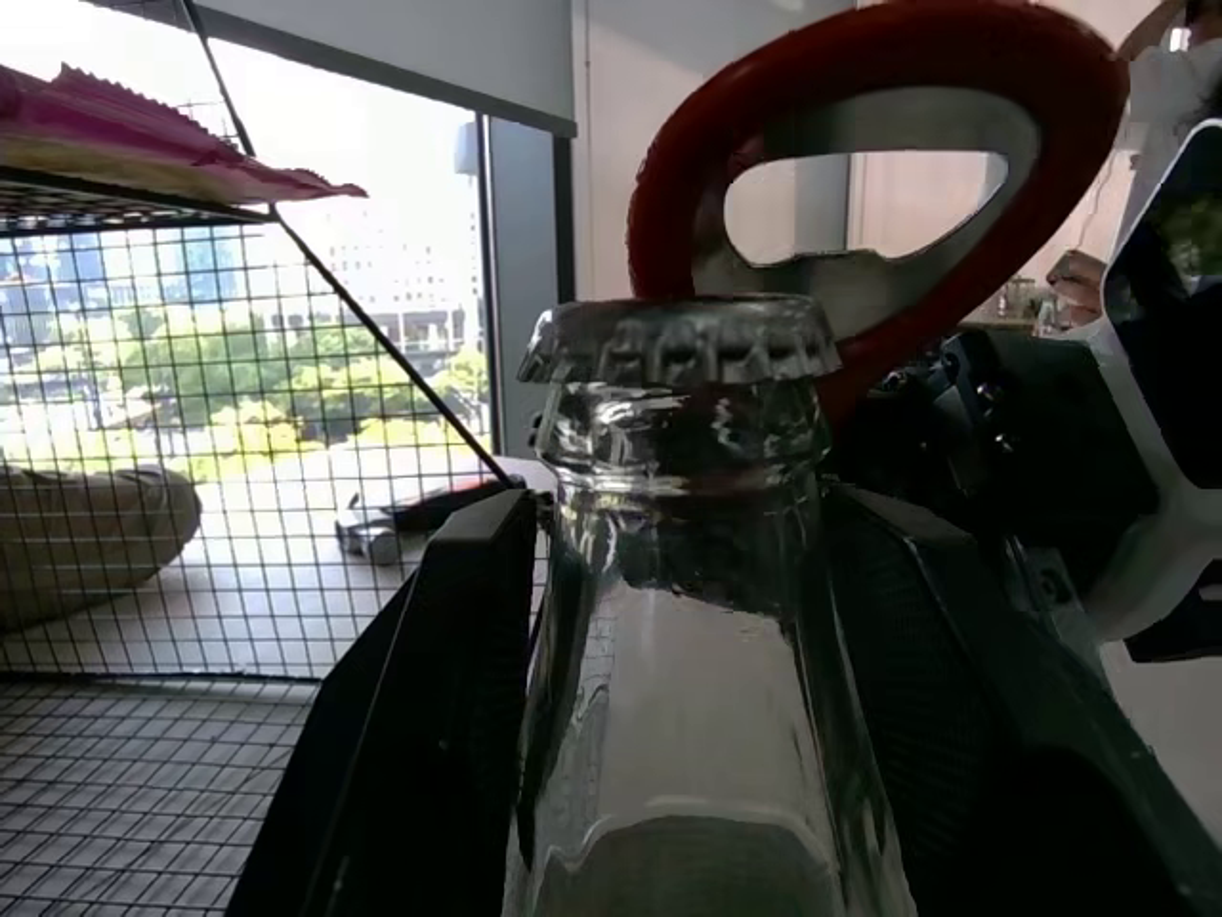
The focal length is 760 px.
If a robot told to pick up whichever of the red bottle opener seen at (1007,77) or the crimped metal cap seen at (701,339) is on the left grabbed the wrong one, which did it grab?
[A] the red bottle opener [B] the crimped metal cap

A

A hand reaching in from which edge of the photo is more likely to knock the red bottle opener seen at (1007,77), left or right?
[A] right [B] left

A

